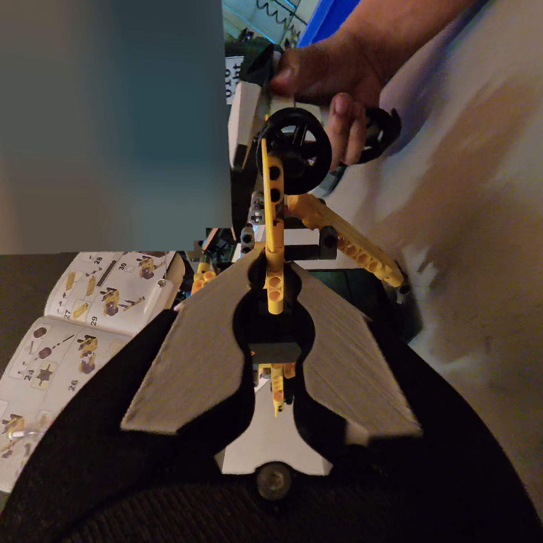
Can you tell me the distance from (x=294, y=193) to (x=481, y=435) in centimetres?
10.5

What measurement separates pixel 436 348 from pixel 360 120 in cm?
18.3

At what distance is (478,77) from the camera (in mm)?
226

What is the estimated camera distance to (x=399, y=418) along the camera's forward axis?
2.52 inches

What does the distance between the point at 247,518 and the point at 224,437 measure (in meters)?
0.023

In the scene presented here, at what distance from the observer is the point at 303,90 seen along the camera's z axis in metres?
0.239

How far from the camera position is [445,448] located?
0.190 ft

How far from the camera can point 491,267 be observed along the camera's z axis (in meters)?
0.149

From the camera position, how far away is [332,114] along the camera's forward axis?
241 millimetres

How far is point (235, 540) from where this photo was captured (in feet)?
0.141

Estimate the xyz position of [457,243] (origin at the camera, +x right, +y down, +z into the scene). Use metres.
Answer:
(0.109, -0.016, 0.175)

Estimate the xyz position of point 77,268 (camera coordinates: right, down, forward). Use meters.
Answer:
(-0.275, -0.004, 0.442)

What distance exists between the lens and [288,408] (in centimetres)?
26.1

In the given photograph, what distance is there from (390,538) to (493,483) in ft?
0.081

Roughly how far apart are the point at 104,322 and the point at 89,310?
0.028m

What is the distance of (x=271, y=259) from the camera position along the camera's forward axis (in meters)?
0.125

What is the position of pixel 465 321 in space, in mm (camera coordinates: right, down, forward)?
(98, 25, 149)
